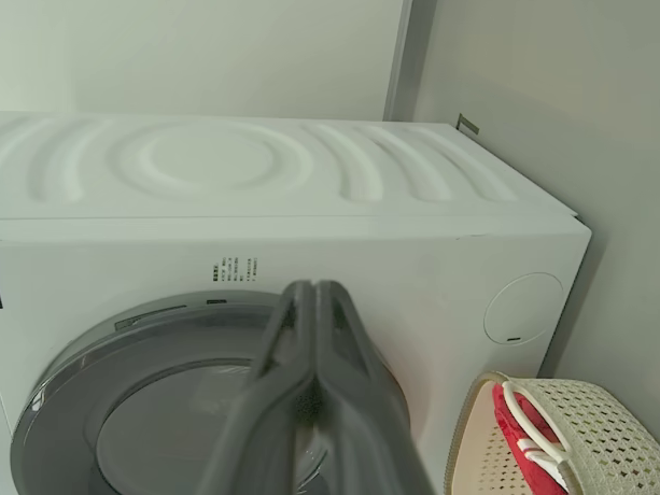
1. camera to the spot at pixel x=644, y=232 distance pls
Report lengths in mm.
~595 millimeters
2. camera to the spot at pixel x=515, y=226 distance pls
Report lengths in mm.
~573 millimeters
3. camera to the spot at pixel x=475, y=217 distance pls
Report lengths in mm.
~571 millimeters
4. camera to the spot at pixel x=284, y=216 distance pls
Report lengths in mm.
~514 millimeters
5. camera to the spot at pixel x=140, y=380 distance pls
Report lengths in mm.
~572 millimeters
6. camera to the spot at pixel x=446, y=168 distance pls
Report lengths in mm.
~679 millimeters
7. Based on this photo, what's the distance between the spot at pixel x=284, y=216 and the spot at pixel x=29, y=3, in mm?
~633 millimeters
